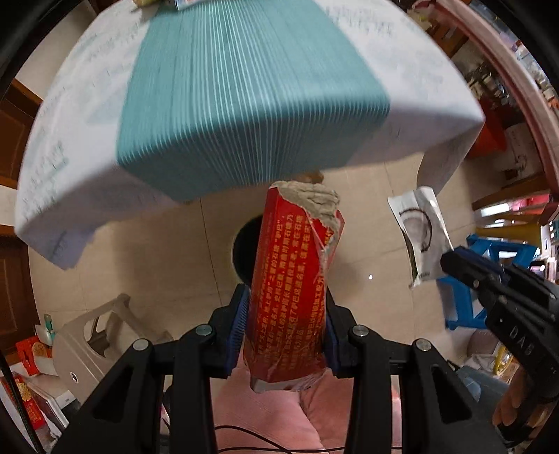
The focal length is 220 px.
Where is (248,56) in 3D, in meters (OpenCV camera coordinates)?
(-0.024, -0.147, 0.129)

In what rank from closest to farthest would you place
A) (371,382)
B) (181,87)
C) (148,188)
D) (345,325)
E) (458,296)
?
(371,382), (345,325), (181,87), (148,188), (458,296)

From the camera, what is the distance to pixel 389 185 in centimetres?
79.5

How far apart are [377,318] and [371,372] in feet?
2.774

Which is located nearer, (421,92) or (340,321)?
(340,321)

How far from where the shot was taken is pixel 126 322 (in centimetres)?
61.8

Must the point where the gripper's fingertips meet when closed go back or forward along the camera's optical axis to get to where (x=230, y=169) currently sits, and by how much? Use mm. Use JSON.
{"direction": "forward", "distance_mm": 59}

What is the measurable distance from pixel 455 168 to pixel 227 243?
0.714 metres

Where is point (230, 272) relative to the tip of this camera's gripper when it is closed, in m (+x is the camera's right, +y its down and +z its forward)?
(-0.173, 0.095, 0.630)

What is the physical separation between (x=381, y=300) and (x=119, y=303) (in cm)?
105.2

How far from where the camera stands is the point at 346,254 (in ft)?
2.522

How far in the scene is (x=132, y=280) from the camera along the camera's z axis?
74.1 cm

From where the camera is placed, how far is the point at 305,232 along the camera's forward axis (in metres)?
0.087

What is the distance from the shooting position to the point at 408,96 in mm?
133

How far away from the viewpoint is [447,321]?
2.519ft

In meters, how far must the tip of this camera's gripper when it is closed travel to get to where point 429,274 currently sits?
0.121

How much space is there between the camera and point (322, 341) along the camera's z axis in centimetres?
8.2

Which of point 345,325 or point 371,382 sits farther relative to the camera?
point 345,325

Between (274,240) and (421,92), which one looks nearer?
(274,240)

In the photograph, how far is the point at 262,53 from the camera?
0.425ft

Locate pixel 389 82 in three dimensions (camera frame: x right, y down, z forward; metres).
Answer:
(0.095, -0.133, 0.132)

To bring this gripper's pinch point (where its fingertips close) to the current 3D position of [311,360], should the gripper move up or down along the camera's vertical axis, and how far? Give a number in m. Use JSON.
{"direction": "down", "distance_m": 0.019}

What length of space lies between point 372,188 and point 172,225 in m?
0.800

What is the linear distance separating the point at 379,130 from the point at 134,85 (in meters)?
0.232

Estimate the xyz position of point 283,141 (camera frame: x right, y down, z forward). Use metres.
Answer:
(0.005, -0.078, 0.166)

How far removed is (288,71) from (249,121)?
5.3 centimetres

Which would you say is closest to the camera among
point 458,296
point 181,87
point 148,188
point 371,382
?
point 371,382
